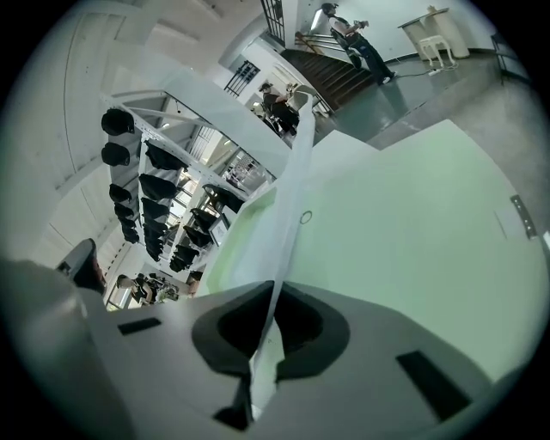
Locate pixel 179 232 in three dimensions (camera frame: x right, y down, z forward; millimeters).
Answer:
(-832, 128, 985)

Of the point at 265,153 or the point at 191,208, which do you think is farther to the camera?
the point at 265,153

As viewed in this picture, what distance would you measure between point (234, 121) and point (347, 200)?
3.154 ft

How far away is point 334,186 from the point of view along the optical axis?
0.220m

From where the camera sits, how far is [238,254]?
1.145 ft

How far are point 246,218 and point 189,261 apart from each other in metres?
1.457

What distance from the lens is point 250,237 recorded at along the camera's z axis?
1.157 ft

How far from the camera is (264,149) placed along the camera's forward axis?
0.911 metres

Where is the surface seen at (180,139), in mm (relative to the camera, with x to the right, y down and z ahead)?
(-755, -633, 820)

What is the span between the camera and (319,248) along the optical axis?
0.177 m

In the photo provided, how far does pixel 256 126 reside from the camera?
2.654ft

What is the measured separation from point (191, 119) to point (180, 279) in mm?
4829

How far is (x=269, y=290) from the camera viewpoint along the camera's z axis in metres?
0.092

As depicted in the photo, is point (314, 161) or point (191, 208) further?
point (191, 208)

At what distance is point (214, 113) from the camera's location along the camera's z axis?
717 mm

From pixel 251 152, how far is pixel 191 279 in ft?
15.386
